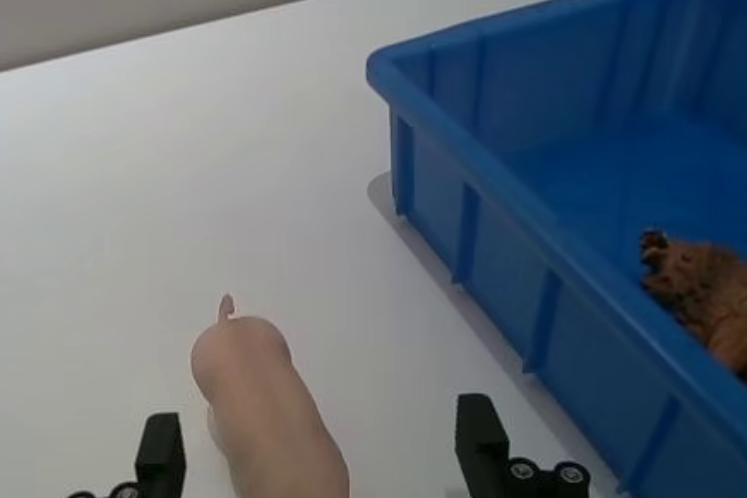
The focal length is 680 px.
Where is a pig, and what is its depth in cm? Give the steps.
Position in the image: (288, 469)
Endpoints: (228, 462), (318, 412)
Size in pixels = √((318 - 228)² + (462 - 412)²) = 103 px
Physical size ≈ 2.5 cm
Distance = focal length × physical size / size in pixels = 680 × 2.5 / 103 = 16.5 cm
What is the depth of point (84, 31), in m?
0.445
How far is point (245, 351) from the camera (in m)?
0.175
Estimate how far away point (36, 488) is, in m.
0.208
